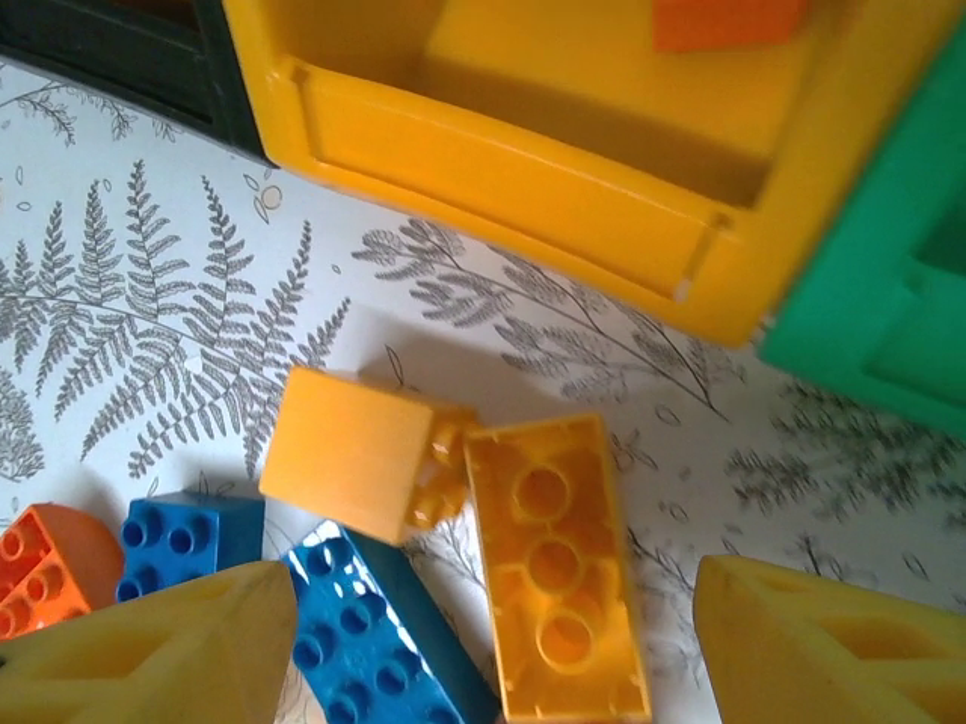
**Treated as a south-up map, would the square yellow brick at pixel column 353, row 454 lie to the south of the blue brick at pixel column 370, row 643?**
yes

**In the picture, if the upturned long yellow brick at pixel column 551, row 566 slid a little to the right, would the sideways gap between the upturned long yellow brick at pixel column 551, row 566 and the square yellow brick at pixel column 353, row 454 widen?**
yes

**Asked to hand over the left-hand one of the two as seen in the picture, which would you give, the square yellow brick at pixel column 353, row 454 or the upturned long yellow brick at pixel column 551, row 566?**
the square yellow brick

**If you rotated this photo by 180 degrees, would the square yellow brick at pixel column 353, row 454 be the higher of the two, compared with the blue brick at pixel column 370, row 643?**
no

